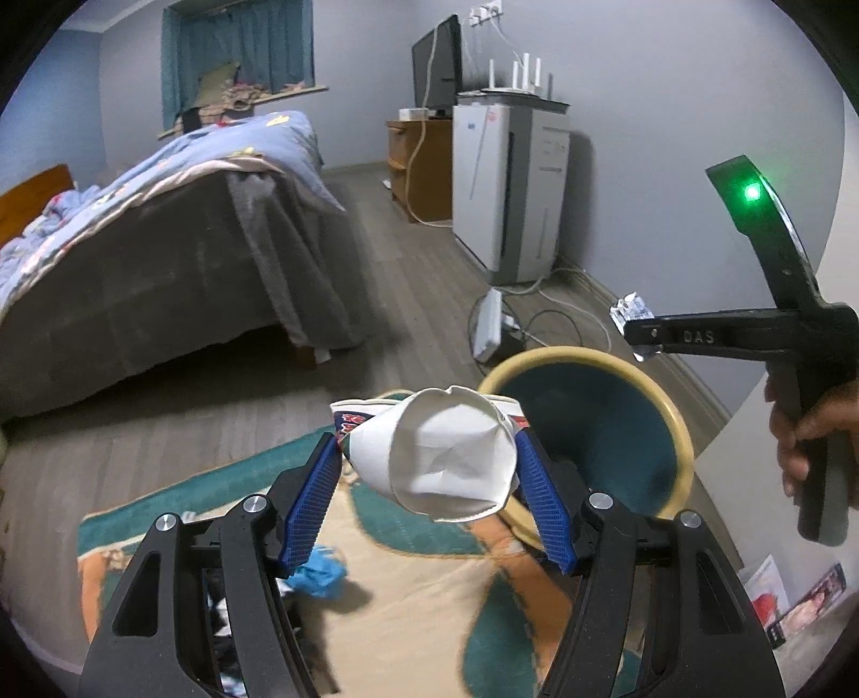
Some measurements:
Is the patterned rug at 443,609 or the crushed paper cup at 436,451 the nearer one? Between the patterned rug at 443,609 and the crushed paper cup at 436,451, the one more in the foreground is the crushed paper cup.
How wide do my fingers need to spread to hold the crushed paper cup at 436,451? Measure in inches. The crushed paper cup at 436,451 is roughly 2.2 inches across.
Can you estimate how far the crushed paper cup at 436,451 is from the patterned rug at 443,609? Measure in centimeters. distance from the patterned rug at 443,609 to the crushed paper cup at 436,451 is roughly 19.8 centimeters
